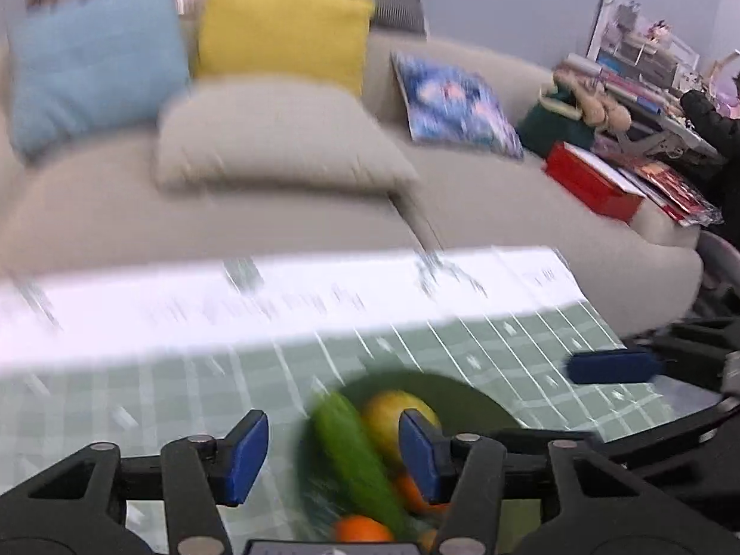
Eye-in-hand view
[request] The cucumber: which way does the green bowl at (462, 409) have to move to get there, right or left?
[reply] left
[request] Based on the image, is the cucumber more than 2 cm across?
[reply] yes
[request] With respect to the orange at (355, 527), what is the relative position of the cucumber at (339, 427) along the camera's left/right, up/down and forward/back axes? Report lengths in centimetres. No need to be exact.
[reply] 1 cm left / 6 cm up / 4 cm forward
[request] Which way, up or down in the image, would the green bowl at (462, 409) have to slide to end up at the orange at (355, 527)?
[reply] down
